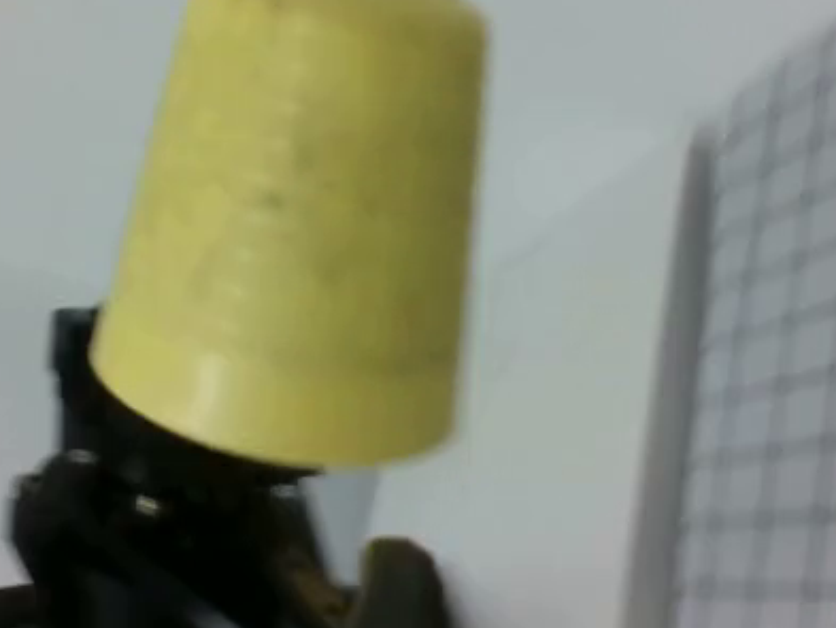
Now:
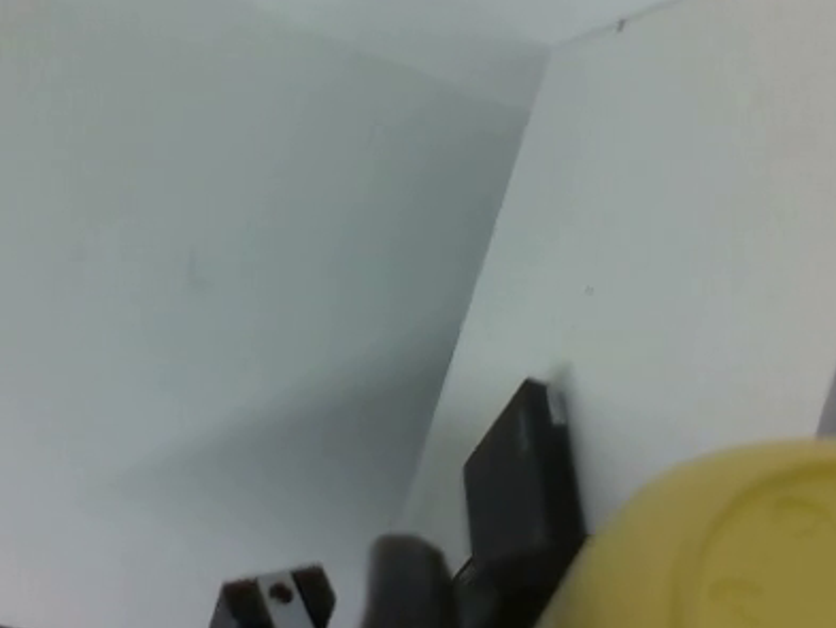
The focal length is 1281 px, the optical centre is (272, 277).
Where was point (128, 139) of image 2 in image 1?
[31, 401]
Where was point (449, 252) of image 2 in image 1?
[330, 499]
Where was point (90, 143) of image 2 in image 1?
out of view
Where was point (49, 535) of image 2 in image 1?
out of view
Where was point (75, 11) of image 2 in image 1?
out of view
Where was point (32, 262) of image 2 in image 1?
out of view
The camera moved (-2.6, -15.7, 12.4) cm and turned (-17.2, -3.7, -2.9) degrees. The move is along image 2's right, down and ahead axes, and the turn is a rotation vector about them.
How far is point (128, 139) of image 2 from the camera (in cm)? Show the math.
Match in image 1: (31, 401)
Lens distortion: small
With the camera's turn undone = (31, 401) rotated by (17.2, 3.7, 2.9) degrees = (117, 3)
Shift in y = 3 − 139 = -136 px
Pixels from centre = 3 − 277 = -274 px
Depth = (focal length × move down − pixels from centre × move ahead) ÷ shift = (1281 × (-15.7) − (-274) × 12.4) ÷ (-136) = (-20111.7 − (-3397.6)) ÷ (-136) = -16714.1 ÷ (-136) = 122.9 cm
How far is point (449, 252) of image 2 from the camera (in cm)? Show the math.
Match in image 1: (330, 499)
Lens distortion: small
With the camera's turn undone = (330, 499) rotated by (17.2, 3.7, 2.9) degrees = (412, 116)
Shift in y = 116 − 252 = -136 px
Pixels from centre = 116 − 277 = -161 px
Depth = (focal length × move down − pixels from centre × move ahead) ÷ shift = (1281 × (-15.7) − (-161) × 12.4) ÷ (-136) = (-20111.7 − (-1996.4)) ÷ (-136) = -18115.3 ÷ (-136) = 133.2 cm
